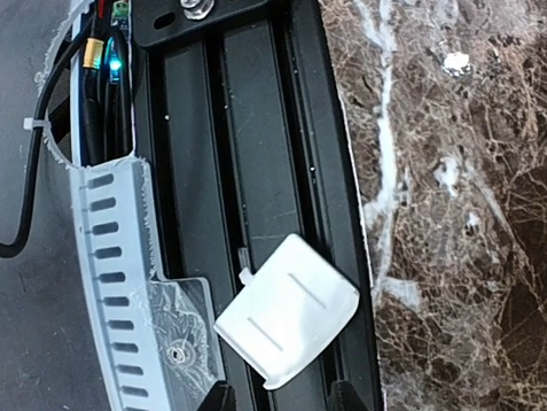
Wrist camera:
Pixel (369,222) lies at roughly 13 cm from the camera.
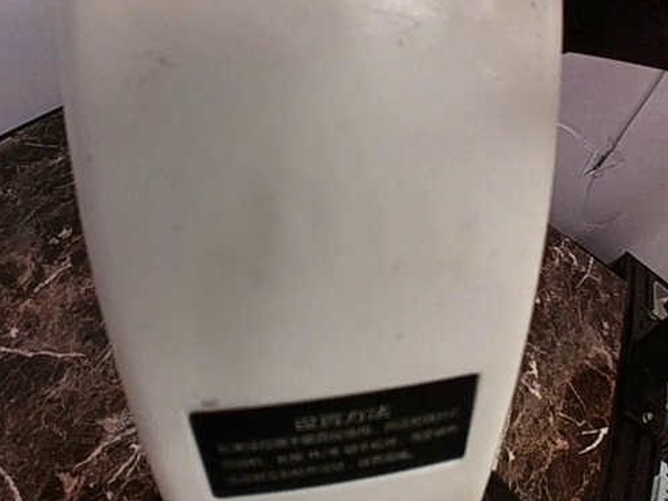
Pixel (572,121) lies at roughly 59 cm from the camera.
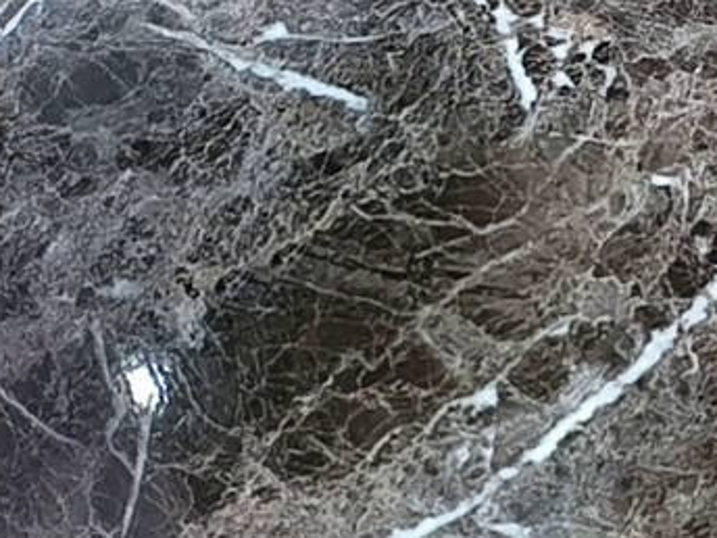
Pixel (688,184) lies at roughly 23 cm from the camera.
